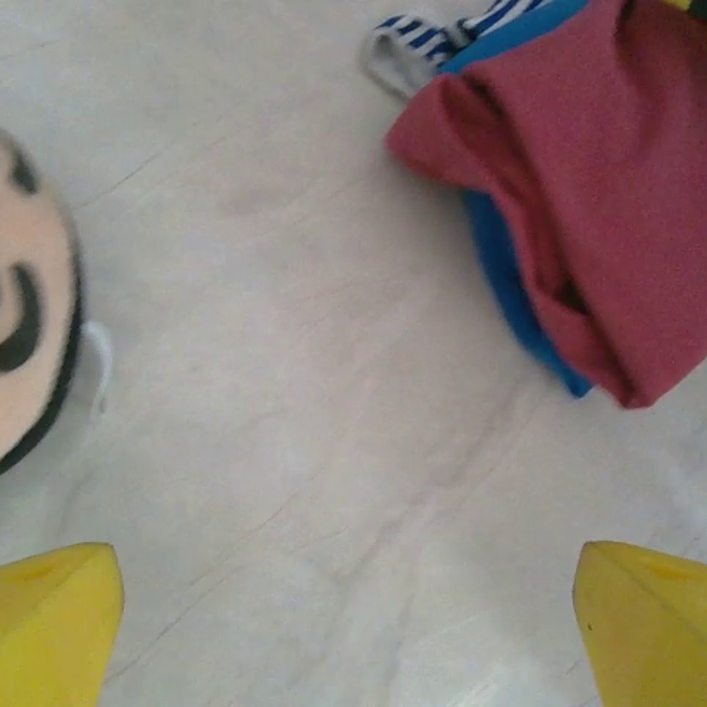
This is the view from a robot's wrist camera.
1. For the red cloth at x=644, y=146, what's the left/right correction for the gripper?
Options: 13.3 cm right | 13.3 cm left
13.3 cm right
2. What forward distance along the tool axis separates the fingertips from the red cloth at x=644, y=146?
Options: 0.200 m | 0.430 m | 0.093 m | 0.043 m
0.200 m
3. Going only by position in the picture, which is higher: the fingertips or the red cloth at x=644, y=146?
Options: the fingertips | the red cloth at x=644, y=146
the red cloth at x=644, y=146
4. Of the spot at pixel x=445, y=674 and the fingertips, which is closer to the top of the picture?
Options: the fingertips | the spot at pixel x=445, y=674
the fingertips
